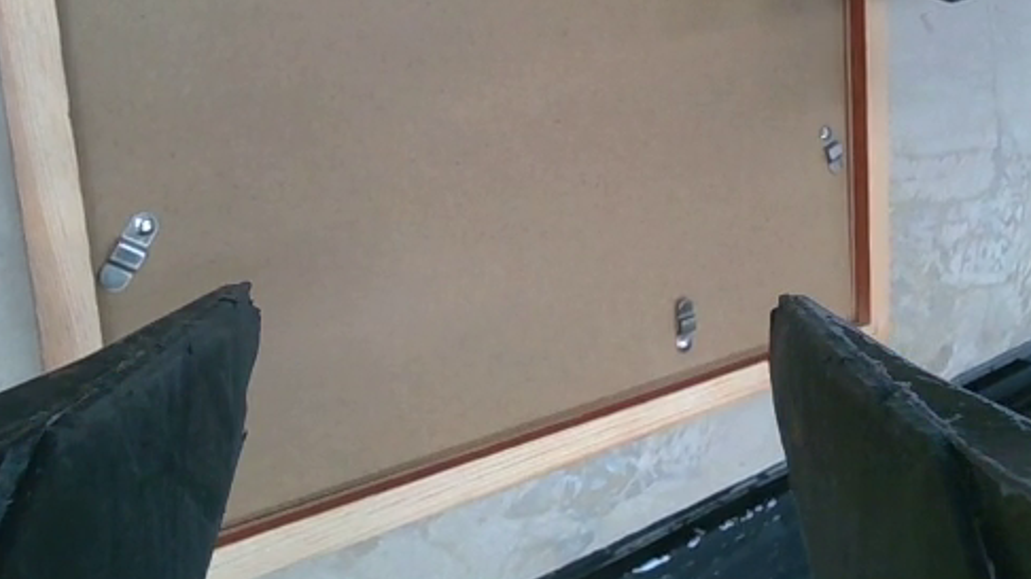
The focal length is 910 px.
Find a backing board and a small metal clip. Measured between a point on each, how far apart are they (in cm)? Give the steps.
Backing board: pixel (452, 24), depth ≈ 30.7 cm
Small metal clip: pixel (128, 257), depth ≈ 25.8 cm
Offset across the image ≈ 11.3 cm
Depth offset = 30.7 - 25.8 = 4.9 cm
Total distance = sqrt(offset across the image^2 + depth offset^2) = sqrt(11.3^2 + 4.9^2) = 12.3 cm
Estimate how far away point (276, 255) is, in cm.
28.0
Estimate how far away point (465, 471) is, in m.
0.320
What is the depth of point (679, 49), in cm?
36.0
